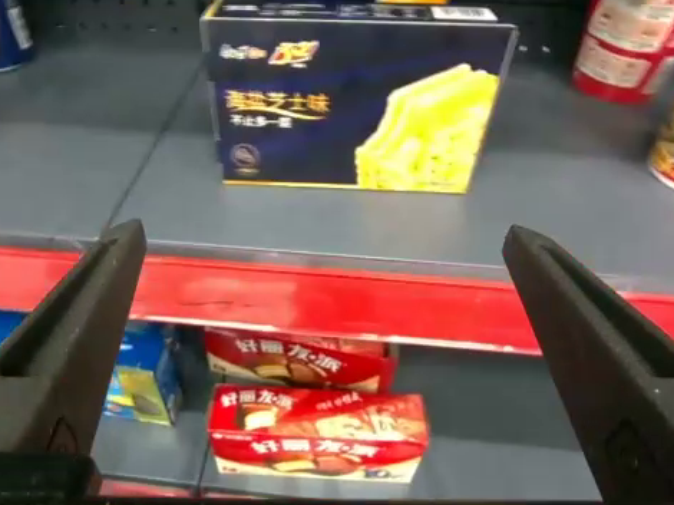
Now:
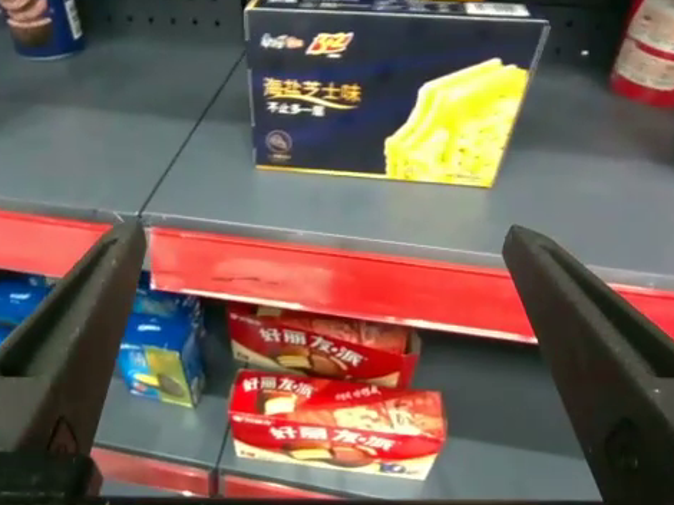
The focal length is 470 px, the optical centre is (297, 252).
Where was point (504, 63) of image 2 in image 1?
[473, 69]
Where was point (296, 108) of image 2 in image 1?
[261, 120]
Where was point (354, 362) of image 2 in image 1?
[334, 368]
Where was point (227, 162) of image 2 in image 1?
[191, 178]
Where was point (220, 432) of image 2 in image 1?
[200, 449]
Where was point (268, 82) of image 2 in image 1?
[231, 94]
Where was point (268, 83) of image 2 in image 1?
[231, 96]
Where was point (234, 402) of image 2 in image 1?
[213, 418]
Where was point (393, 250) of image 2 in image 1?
[369, 265]
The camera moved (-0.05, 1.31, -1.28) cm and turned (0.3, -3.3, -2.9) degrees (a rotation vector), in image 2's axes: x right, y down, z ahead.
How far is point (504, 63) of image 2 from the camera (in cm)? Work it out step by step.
Match in image 1: (473, 69)
Lens distortion: small
Corrected for the turn = (473, 69) rotated by (-0.3, 3.3, 2.9) degrees = (513, 77)
Disparity in y = 77 - 63 = 14 px
Pixels from centre = 77 - 252 = -175 px
Depth = (focal length × move down - pixels from centre × move ahead) / disparity = (470 × 1.31 - (-175) × (-1.28)) / 14 = (615.7 - 224) / 14 = 391.7 / 14 = 28.0 cm
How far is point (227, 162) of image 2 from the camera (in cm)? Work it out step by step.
Match in image 1: (191, 178)
Lens distortion: small
Corrected for the turn = (191, 178) rotated by (-0.3, 3.3, 2.9) degrees = (223, 177)
Disparity in y = 177 - 162 = 15 px
Pixels from centre = 177 - 252 = -75 px
Depth = (focal length × move down - pixels from centre × move ahead) / disparity = (470 × 1.31 - (-75) × (-1.28)) / 15 = (615.7 - 96) / 15 = 519.7 / 15 = 34.6 cm
